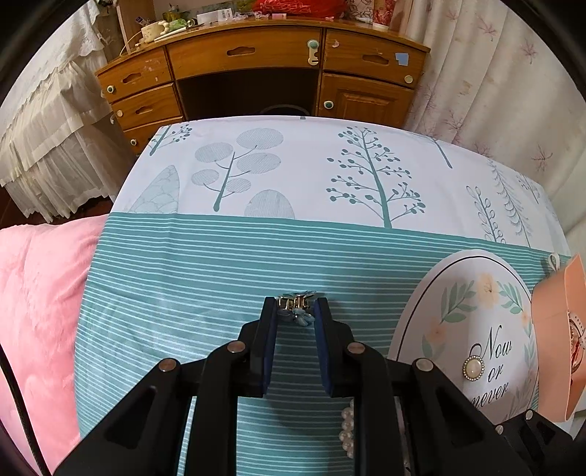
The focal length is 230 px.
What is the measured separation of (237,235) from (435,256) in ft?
0.476

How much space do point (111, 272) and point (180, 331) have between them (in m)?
0.081

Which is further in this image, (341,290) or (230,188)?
(230,188)

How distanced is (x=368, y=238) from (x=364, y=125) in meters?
0.144

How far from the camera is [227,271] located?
138mm

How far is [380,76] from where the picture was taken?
1.740 ft

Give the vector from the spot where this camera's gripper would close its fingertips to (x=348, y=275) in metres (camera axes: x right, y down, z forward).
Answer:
(0.036, -0.018, 0.008)

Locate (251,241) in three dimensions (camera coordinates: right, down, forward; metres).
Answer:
(-0.027, -0.005, 0.148)

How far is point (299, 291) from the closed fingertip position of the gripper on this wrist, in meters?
0.010

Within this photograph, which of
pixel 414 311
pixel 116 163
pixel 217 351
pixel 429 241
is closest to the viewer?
pixel 217 351

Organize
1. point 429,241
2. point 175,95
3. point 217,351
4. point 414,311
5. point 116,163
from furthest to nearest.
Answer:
point 116,163, point 175,95, point 429,241, point 414,311, point 217,351

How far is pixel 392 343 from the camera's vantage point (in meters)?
0.118

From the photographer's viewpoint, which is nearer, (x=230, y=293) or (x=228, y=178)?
(x=230, y=293)

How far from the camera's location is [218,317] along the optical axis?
0.125 meters

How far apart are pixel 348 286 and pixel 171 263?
11.9cm

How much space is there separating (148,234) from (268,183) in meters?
0.103

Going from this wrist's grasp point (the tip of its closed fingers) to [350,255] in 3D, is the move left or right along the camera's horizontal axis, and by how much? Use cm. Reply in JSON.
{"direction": "right", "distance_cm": 3.9}

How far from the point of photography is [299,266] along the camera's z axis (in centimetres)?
14.1

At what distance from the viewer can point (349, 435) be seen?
91 mm

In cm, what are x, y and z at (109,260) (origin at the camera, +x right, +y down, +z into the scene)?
(-14.8, 1.0, 13.9)

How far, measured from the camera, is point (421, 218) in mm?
159

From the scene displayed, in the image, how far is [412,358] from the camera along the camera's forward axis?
0.372ft

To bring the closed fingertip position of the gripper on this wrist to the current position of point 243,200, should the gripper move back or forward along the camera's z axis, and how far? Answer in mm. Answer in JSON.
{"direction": "forward", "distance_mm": 32}

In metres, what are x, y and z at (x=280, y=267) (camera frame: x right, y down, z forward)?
(-0.007, 0.012, 0.140)

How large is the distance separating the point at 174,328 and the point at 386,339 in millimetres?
130

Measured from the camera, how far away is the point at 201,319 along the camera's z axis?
124 millimetres

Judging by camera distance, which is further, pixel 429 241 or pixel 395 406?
pixel 429 241
